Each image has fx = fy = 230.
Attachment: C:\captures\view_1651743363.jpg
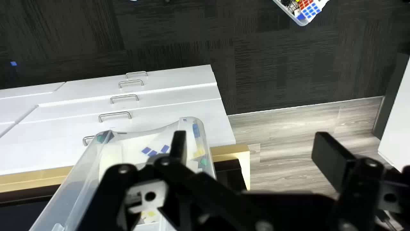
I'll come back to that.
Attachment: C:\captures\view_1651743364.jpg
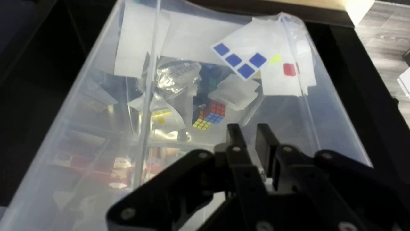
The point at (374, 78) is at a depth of 0.26 m.
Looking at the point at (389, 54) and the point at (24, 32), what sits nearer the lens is the point at (24, 32).
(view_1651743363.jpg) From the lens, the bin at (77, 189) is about 0.35 m away.
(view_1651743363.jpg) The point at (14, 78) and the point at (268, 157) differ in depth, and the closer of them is the point at (14, 78).
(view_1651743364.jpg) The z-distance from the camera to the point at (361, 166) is 0.11 m.
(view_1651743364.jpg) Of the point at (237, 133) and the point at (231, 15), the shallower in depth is the point at (237, 133).
